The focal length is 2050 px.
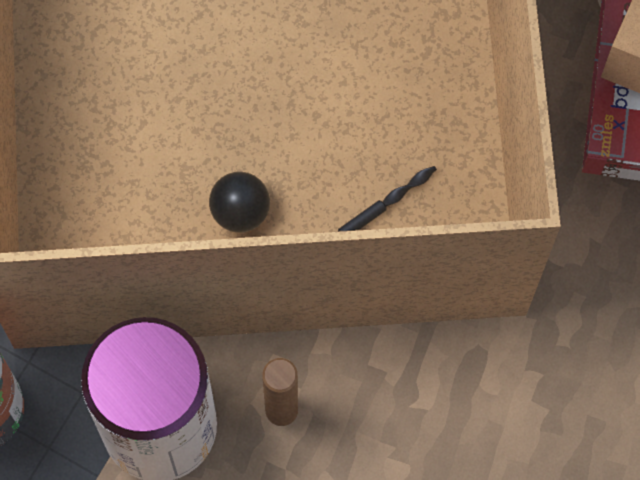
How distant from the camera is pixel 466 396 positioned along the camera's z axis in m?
1.19

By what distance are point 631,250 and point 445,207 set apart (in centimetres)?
11.3

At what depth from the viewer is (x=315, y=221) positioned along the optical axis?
1.22 m

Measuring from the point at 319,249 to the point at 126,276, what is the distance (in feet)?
0.34

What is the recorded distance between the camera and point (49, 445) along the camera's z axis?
117.9cm

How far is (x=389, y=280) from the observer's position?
3.655ft

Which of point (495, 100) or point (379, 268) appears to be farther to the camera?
point (495, 100)

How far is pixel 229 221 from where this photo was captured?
118.9 centimetres

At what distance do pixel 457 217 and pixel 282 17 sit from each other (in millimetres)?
166

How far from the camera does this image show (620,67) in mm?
1143

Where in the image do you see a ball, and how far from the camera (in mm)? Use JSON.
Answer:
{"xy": [239, 202], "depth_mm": 1184}

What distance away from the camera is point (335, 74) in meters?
1.25

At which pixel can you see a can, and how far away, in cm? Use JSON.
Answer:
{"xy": [150, 398], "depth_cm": 106.3}

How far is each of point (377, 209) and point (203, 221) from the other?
0.10 metres

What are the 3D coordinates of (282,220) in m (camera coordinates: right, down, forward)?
(-0.022, -0.012, 1.218)

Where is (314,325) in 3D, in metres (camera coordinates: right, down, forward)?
(-0.003, 0.050, 1.193)

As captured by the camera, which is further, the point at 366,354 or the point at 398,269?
the point at 366,354

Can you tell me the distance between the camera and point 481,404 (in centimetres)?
118.8

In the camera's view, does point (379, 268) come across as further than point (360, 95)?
No
